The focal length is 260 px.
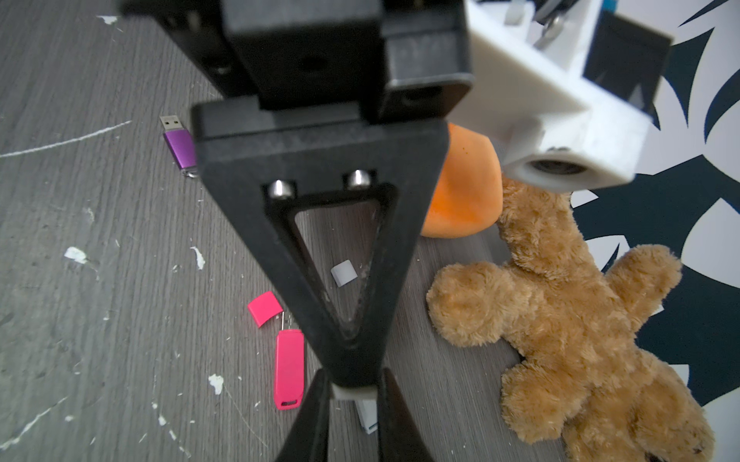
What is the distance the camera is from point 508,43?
67 mm

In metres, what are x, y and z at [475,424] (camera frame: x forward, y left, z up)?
(0.227, -0.105, -0.157)

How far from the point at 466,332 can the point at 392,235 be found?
15.1 cm

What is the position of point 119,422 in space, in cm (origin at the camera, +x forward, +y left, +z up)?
(13.2, 12.1, -9.1)

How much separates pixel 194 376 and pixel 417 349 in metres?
0.168

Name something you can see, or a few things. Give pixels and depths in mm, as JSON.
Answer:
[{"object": "white USB drive", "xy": [367, 415], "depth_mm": 181}]

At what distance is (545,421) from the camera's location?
0.725 ft

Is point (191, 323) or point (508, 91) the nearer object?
point (508, 91)

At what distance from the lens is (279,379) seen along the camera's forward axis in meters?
0.164

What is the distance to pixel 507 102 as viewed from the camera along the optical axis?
0.274 feet

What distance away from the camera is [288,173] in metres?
0.066

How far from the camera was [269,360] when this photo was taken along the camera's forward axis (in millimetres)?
173

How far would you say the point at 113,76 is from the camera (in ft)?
0.655

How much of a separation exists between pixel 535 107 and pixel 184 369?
0.206 metres

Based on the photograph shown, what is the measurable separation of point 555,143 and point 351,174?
67 mm

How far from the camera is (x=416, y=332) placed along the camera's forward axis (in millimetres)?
235

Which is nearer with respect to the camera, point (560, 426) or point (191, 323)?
point (191, 323)

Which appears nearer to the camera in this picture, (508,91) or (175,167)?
(508,91)
